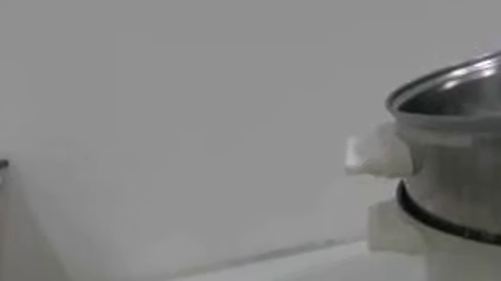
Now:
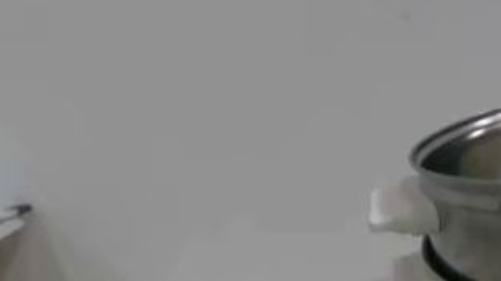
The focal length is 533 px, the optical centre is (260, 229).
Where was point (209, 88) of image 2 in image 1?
[187, 40]
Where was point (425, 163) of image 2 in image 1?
[402, 108]
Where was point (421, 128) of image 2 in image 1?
[399, 83]
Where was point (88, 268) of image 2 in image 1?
[66, 225]
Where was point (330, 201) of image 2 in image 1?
[309, 156]
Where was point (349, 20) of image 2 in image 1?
out of view
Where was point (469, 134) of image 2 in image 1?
[444, 85]
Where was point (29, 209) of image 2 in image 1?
[6, 164]
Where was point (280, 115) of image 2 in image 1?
[259, 69]
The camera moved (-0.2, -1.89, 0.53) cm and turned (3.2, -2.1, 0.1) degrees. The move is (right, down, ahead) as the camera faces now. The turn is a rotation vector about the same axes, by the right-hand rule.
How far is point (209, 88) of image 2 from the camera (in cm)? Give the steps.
Match in image 1: (187, 40)
Lens distortion: small
Corrected for the turn = (187, 40) rotated by (-3.2, 2.1, -0.1) degrees = (208, 74)
Shift in y = 74 - 88 = -14 px
Pixels from centre = 74 - 229 = -155 px
Depth = (focal length * move down - pixels from centre * move ahead) / shift = (533 * (-1.89) - (-155) * 0.53) / (-14) = (-1007.37 - (-82.15)) / (-14) = -925.22 / (-14) = 66.1 cm
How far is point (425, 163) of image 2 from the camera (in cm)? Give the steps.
Match in image 1: (402, 108)
Lens distortion: small
Corrected for the turn = (402, 108) rotated by (-3.2, 2.1, -0.1) degrees = (421, 138)
Shift in y = 138 - 163 = -25 px
Pixels from centre = 138 - 229 = -91 px
Depth = (focal length * move down - pixels from centre * move ahead) / shift = (533 * (-1.89) - (-91) * 0.53) / (-25) = (-1007.37 - (-48.23)) / (-25) = -959.14 / (-25) = 38.4 cm
